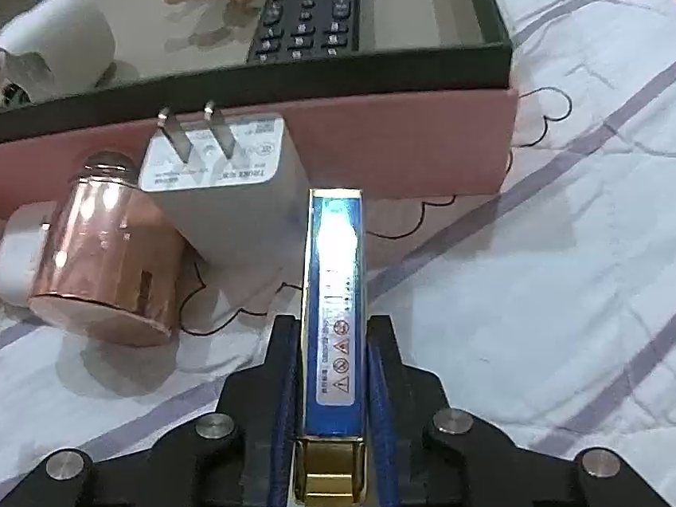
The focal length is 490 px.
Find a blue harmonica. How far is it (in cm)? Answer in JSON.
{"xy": [330, 459], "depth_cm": 9.7}
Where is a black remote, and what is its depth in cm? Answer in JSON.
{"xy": [308, 17], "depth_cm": 19.1}
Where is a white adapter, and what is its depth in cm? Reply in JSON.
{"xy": [228, 182], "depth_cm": 12.0}
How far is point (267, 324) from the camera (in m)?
0.146
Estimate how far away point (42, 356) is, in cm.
15.1
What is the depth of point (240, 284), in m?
0.155
